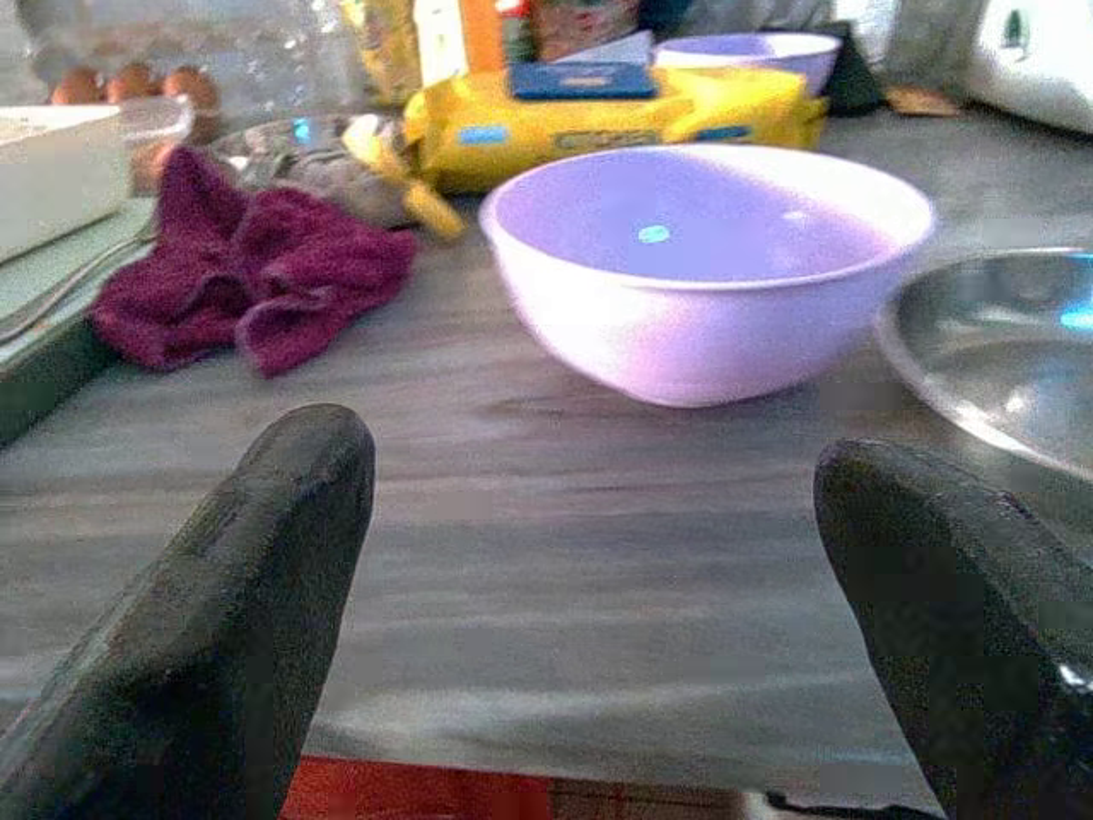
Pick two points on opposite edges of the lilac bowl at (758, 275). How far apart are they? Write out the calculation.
Actual size ≈ 11.5 cm
Opposite edges: (502, 275), (900, 275)
Size in the image = 900 - 502 = 398 px
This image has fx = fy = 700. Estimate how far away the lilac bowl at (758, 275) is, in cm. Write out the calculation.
Distance = focal length · actual size / size in the image = 700 · 11.5 / 398 = 20.2 cm
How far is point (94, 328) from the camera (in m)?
0.287
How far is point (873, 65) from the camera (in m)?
0.618
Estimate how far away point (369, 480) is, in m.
0.099
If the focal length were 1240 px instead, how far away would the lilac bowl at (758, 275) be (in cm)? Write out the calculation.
Distance = focal length · actual size / size in the image = 1240 · 11.5 / 398 = 35.8 cm
